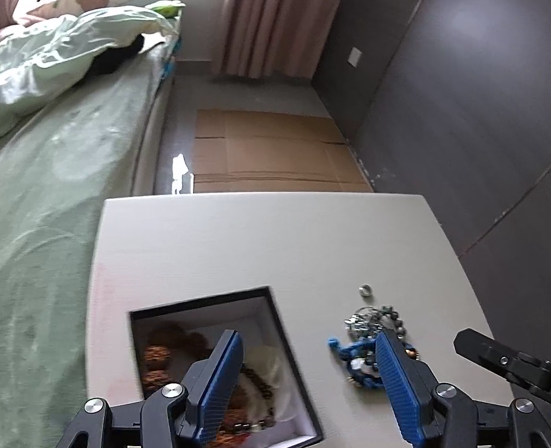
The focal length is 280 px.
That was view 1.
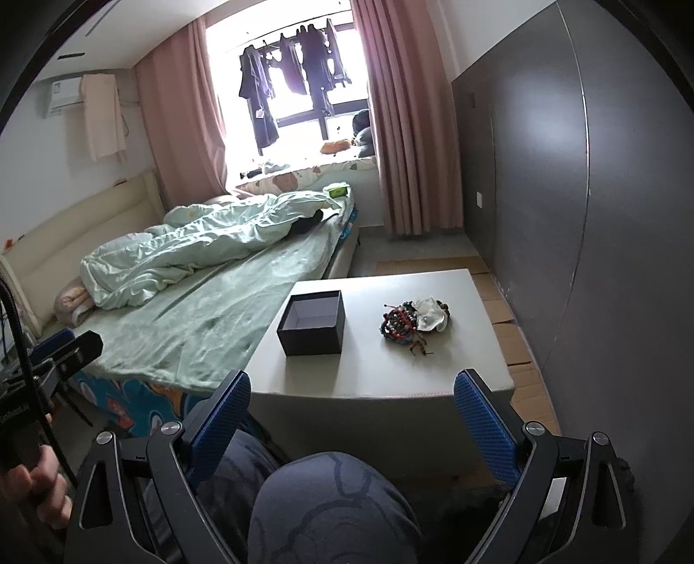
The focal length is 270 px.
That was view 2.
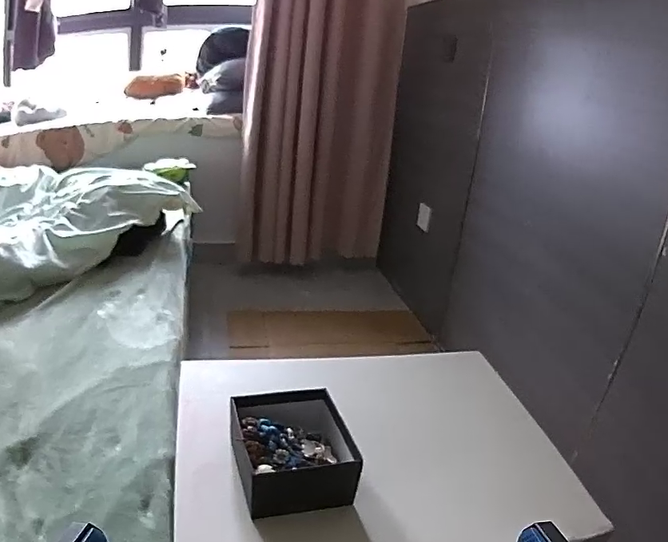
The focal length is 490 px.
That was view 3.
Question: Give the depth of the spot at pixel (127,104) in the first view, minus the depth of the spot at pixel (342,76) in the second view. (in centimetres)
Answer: -118.7 cm

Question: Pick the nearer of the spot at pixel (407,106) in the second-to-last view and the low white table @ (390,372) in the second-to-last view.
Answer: the low white table @ (390,372) in the second-to-last view

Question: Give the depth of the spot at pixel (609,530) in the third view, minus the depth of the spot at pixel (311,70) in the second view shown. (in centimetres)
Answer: -127.8 cm

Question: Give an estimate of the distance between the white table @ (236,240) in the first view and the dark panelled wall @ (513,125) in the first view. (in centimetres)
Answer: 69.2 cm

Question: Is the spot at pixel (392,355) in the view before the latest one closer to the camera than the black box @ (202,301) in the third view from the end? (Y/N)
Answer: N

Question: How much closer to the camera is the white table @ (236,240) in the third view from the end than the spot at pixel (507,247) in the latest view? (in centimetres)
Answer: 95.9 cm

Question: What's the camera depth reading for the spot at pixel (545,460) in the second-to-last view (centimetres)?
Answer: 4.8 cm

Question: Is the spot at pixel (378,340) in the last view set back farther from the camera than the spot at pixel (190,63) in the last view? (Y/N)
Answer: N

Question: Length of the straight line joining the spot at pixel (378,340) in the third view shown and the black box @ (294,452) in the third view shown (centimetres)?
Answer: 120.2 cm

